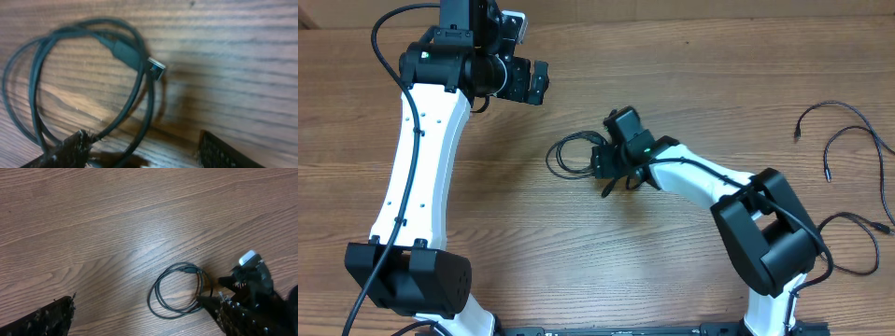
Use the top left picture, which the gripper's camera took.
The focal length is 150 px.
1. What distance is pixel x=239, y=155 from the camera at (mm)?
64
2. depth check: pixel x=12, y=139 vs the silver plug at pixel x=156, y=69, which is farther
pixel x=12, y=139
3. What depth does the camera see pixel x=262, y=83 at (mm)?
92
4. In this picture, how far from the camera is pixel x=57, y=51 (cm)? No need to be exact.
13
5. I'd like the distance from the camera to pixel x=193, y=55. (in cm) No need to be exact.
10
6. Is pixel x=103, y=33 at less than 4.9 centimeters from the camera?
No.
